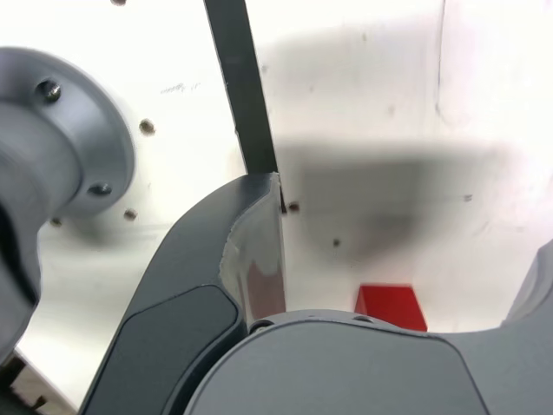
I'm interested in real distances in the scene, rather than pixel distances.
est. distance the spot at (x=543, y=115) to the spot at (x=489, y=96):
33 millimetres
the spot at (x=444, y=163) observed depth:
203 millimetres
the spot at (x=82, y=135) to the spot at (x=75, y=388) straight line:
346 millimetres
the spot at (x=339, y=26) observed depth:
164 millimetres
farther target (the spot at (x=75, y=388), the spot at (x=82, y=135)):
The spot at (x=75, y=388)
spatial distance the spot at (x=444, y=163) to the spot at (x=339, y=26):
101 millimetres
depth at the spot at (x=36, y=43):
176 millimetres
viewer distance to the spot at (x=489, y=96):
180 millimetres
